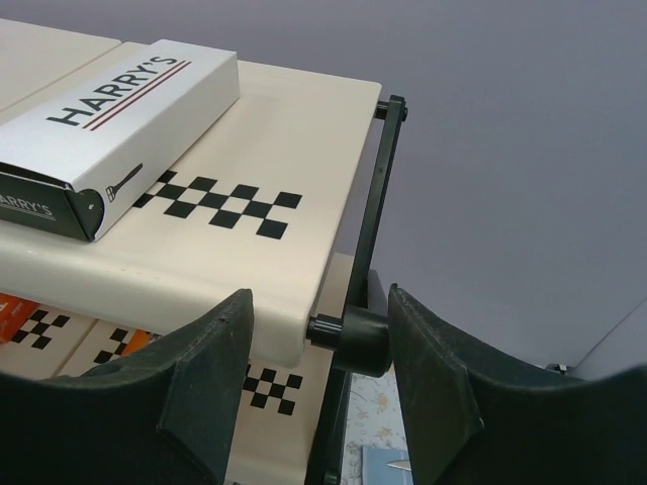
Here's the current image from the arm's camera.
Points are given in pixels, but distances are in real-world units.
- range the spot at (356, 309) to the spot at (120, 396): 4.7 inches.
- camera depth of the spot at (356, 309): 6.5 inches.
- the spot at (115, 162) z-depth: 6.9 inches.
- the spot at (13, 317)–the spot at (253, 219) distance: 12.1 inches.
- the spot at (120, 396) depth (from camera): 2.1 inches.
- farther object (the spot at (422, 81) | the spot at (253, 219)): The spot at (422, 81).
- distance from the spot at (580, 111) to the spot at (422, 81): 6.2 inches.
